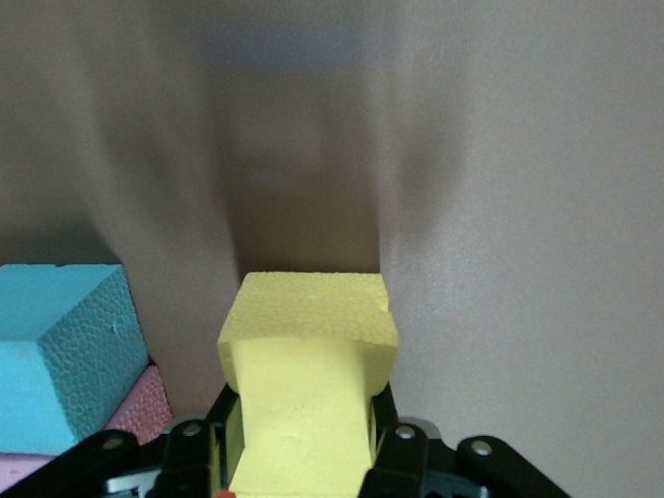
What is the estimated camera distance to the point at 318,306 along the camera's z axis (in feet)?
0.493

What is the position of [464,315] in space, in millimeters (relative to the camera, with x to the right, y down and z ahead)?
(62, 31, 195)

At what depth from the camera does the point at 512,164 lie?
0.538 ft

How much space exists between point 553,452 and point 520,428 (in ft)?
0.087

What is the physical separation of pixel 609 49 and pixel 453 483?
15.0 centimetres

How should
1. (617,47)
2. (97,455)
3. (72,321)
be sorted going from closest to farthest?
1. (97,455)
2. (617,47)
3. (72,321)

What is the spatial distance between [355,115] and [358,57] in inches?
0.81

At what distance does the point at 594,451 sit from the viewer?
0.730 ft

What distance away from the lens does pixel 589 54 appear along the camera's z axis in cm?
14.6

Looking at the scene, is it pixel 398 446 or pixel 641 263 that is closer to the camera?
pixel 398 446

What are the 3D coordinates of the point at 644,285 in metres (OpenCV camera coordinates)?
(0.136, 0.016, 0.180)

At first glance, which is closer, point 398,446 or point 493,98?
point 398,446

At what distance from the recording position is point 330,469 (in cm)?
14.2

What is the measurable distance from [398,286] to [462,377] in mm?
62

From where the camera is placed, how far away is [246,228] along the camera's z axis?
0.610 ft

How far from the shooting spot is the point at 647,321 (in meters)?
0.187

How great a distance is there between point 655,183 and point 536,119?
5.5cm

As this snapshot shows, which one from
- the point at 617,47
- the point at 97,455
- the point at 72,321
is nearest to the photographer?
the point at 97,455

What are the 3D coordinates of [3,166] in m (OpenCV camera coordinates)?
(-0.143, -0.036, 0.184)

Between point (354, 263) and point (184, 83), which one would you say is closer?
point (184, 83)

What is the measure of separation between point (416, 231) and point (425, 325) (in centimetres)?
4.9

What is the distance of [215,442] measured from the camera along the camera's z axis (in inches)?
4.70

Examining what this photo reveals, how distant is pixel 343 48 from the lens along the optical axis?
0.500ft
